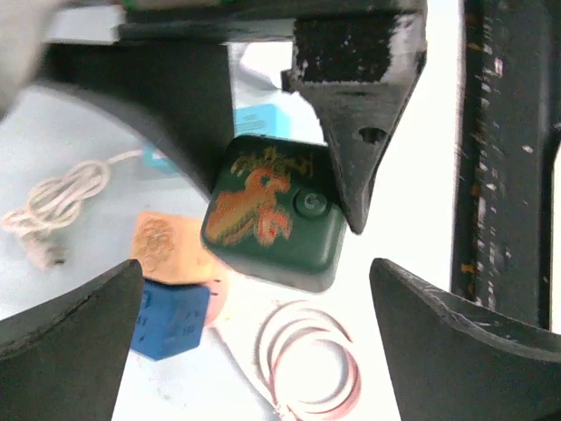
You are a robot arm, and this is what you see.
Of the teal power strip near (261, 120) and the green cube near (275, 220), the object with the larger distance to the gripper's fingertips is the teal power strip.
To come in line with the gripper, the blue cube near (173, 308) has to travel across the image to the right.
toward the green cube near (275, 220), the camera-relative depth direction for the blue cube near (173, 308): closer
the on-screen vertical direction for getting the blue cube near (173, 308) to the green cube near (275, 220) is up
